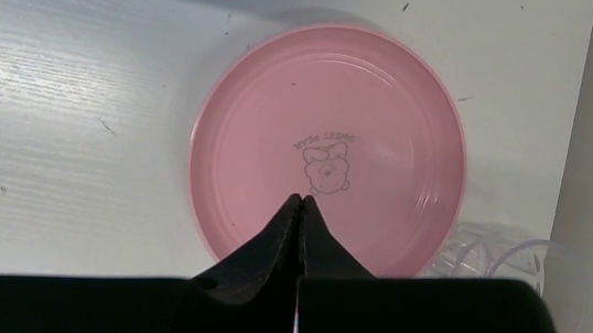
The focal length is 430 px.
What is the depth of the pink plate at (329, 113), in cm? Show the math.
Real span ≈ 19.4 cm
Edges: (193, 132), (464, 161)
Span in the image = √((464 - 193)² + (161 - 132)²) = 273 px
Depth = focal length × real span / span in the image = 430 × 19.4 / 273 = 30.6 cm
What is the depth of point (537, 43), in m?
0.358
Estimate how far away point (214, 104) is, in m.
0.282
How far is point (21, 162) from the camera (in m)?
0.266
